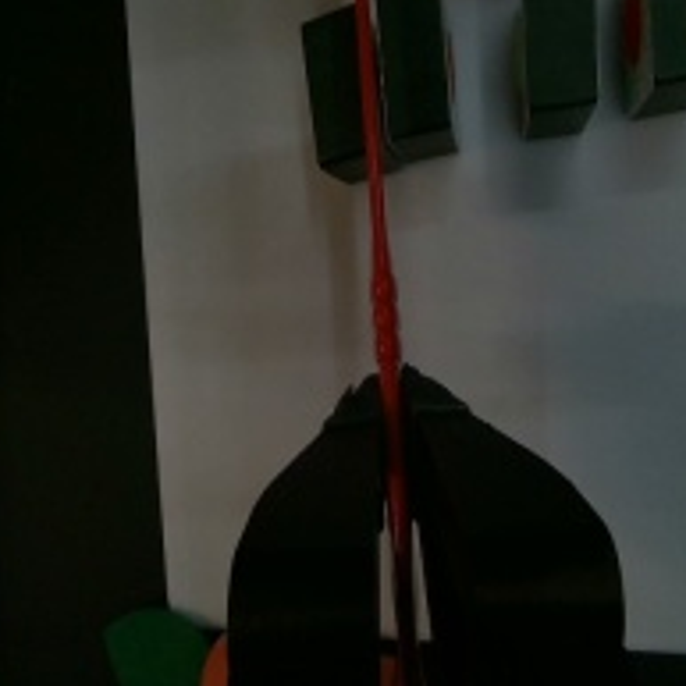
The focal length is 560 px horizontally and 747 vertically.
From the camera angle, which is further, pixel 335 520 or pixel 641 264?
pixel 641 264

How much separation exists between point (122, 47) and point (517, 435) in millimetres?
210

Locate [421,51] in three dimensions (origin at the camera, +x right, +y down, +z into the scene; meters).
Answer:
(0.024, -0.067, 0.168)

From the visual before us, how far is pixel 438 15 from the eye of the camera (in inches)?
6.51

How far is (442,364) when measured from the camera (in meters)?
0.21

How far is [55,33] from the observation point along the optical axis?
260 mm

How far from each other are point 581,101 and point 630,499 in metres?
0.11

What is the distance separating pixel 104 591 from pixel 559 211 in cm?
23.6

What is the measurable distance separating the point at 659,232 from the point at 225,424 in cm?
17.8

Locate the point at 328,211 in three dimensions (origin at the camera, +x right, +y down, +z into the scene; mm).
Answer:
(-5, -40, 224)

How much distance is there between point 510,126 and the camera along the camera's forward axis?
201mm

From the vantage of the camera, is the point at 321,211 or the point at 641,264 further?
the point at 321,211

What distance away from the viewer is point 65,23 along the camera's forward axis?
0.26 metres

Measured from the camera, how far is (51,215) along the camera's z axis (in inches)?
10.43

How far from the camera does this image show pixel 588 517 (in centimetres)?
7.5

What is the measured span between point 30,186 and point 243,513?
156 mm

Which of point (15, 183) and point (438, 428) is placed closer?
point (438, 428)

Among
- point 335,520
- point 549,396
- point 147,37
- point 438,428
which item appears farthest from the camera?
point 147,37

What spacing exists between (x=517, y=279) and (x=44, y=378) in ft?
0.72

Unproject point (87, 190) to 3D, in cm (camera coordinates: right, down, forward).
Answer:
(-11.7, -5.3, 25.8)

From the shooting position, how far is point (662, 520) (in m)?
0.19

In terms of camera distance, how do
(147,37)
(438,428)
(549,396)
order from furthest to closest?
1. (147,37)
2. (549,396)
3. (438,428)

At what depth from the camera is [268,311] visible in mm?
233
